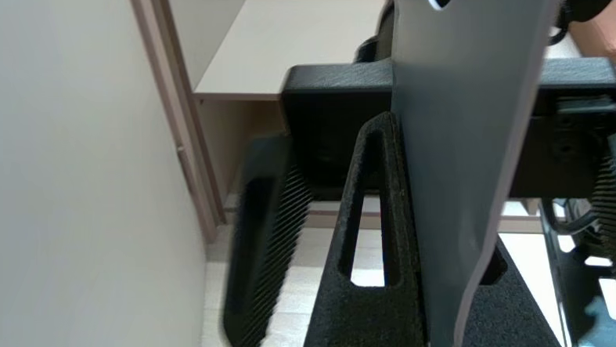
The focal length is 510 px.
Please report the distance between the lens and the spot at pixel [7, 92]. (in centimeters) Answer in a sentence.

In this image, the depth of the spot at pixel [7, 92] is roughly 49.3 centimeters.

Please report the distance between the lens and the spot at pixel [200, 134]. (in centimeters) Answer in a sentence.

In this image, the depth of the spot at pixel [200, 134] is roughly 111.8 centimeters.

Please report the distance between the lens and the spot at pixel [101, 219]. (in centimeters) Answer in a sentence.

In this image, the depth of the spot at pixel [101, 219] is roughly 65.3 centimeters.

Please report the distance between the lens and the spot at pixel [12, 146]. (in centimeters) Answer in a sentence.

In this image, the depth of the spot at pixel [12, 146] is roughly 48.9 centimeters.

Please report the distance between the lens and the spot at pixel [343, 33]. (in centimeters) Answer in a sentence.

In this image, the depth of the spot at pixel [343, 33] is roughly 125.8 centimeters.

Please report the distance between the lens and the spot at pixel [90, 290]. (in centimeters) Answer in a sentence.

In this image, the depth of the spot at pixel [90, 290] is roughly 59.8 centimeters.

